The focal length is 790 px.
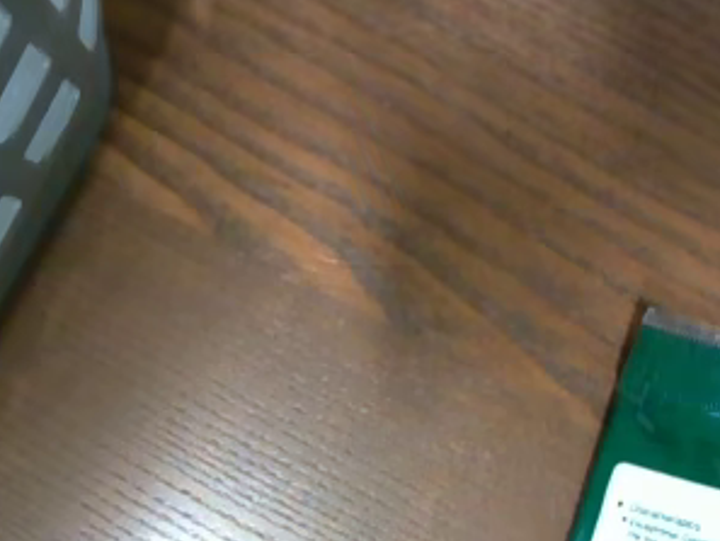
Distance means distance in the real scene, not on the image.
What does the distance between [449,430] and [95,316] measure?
11.2 centimetres

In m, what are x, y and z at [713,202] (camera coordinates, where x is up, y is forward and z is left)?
(0.020, 0.234, -0.104)

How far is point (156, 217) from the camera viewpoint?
0.24 m

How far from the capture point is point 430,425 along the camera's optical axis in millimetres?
230

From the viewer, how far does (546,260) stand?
0.23 metres

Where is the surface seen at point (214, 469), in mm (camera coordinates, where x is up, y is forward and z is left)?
(-60, 232, 44)

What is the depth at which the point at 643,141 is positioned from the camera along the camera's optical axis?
237 mm

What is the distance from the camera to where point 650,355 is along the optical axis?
0.736ft

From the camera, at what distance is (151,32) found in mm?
248

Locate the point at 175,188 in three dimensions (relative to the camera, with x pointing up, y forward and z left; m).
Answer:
(0.025, 0.242, 0.056)

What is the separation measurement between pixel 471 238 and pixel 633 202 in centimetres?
4.9

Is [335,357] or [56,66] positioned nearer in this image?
[56,66]

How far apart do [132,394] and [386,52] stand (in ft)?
0.42

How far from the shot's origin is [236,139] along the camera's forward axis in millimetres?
243

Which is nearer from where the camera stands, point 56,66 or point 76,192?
point 56,66

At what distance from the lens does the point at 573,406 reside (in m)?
0.23

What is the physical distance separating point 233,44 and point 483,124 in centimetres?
8.0

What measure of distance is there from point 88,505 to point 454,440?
0.11 meters

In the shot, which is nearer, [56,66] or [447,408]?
[56,66]

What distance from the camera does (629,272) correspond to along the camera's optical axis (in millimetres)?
233

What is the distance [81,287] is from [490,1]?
0.496 feet
